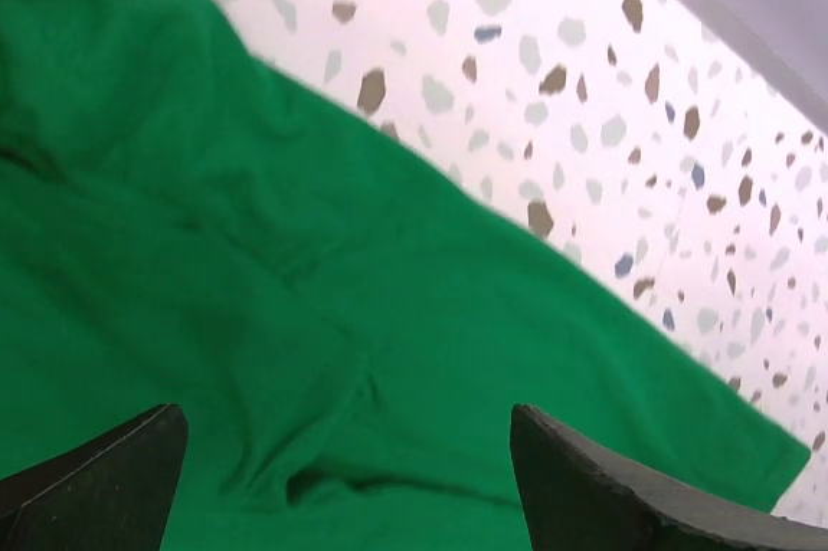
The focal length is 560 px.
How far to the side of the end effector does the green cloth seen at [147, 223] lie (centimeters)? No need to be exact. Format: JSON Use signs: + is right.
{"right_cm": -7}

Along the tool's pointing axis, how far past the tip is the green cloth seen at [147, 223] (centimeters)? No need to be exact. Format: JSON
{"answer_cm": 8}

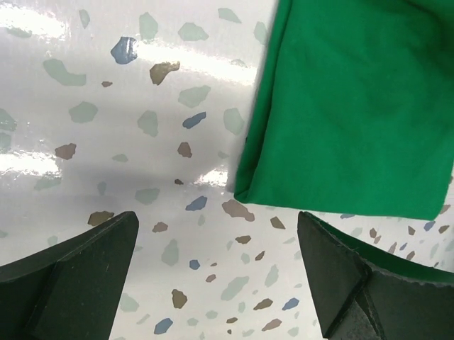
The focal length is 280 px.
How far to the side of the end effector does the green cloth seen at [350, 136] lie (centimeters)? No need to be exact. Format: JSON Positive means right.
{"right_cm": 11}

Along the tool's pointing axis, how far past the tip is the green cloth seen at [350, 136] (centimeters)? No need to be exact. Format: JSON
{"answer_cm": 9}

